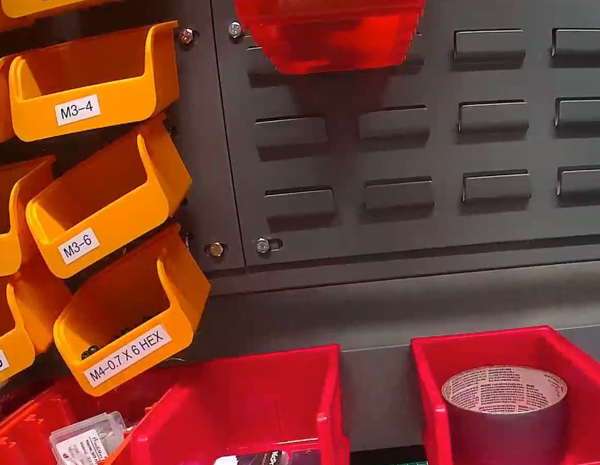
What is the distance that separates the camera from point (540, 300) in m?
0.401

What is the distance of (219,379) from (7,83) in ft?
0.772

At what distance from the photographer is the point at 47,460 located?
1.028 feet

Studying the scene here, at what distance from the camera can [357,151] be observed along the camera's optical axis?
1.252 feet

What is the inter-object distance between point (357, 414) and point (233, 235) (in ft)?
0.535

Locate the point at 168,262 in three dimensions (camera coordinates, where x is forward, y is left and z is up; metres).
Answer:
(0.334, 0.083, -0.018)

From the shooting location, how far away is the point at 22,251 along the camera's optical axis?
1.082 ft

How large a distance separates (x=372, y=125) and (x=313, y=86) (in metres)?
0.050

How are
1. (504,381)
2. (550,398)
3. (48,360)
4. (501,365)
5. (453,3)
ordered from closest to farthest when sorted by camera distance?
(550,398) < (504,381) < (501,365) < (453,3) < (48,360)

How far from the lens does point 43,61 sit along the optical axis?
1.174ft

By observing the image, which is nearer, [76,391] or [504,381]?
[504,381]

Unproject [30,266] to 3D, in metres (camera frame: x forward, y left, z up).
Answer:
(0.356, 0.182, -0.019)

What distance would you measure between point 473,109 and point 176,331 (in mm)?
254

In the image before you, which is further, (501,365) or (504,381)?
(501,365)

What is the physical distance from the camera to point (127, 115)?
31.6 cm

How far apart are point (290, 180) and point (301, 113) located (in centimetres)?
4.7

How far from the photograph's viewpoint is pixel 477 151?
0.371 meters

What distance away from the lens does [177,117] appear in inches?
15.54

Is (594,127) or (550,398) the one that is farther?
(594,127)

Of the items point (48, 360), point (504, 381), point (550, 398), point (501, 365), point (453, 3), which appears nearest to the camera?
point (550, 398)

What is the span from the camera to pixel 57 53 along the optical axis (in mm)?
370

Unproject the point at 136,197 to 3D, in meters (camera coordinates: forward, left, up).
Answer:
(0.314, 0.095, 0.021)

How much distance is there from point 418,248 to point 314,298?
0.305 ft
